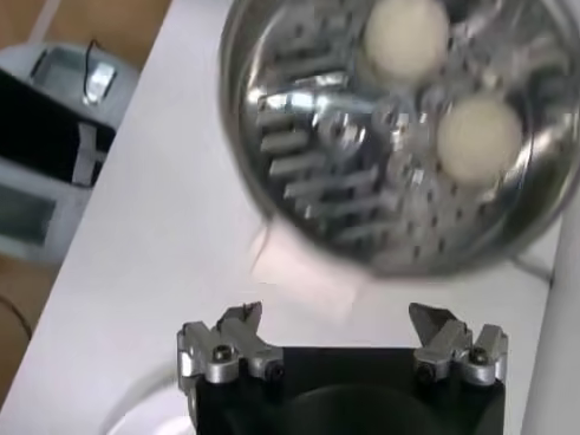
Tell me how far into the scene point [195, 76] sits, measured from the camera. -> Somewhere near 0.515 m.
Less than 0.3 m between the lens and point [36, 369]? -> No
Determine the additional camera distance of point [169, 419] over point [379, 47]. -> Roughly 0.100 m farther from the camera.
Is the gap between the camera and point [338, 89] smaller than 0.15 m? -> No
